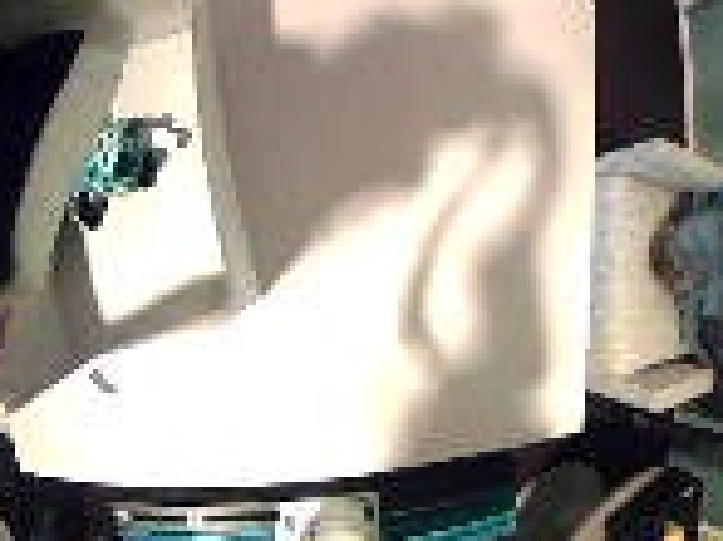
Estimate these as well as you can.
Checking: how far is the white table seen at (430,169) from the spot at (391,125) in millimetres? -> approx. 72 mm
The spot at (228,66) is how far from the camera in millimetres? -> approx. 409 mm
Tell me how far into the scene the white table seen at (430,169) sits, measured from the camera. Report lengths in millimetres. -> approx. 451 mm
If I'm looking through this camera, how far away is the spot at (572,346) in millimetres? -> approx. 482 mm
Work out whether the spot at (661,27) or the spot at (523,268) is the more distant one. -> the spot at (661,27)
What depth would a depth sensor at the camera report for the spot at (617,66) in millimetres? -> approx. 1491 mm
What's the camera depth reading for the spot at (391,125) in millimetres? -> approx. 443 mm
